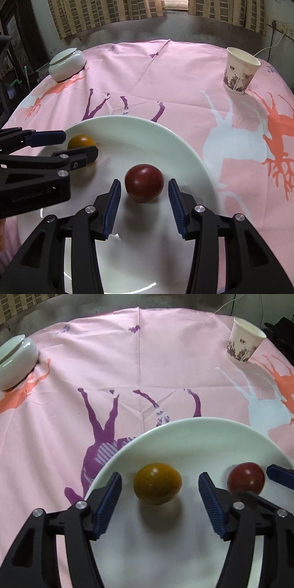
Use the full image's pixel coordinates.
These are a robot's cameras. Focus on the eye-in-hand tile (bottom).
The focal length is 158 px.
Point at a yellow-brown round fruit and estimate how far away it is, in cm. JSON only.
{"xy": [157, 486], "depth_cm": 12.1}
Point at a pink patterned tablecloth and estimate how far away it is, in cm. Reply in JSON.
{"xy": [138, 374], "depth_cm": 23.9}
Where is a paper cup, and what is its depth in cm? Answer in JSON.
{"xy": [245, 341], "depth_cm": 22.4}
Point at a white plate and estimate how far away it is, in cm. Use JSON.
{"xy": [200, 430], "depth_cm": 16.2}
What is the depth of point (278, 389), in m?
0.240
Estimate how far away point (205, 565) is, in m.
0.115
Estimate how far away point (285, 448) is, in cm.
18.5
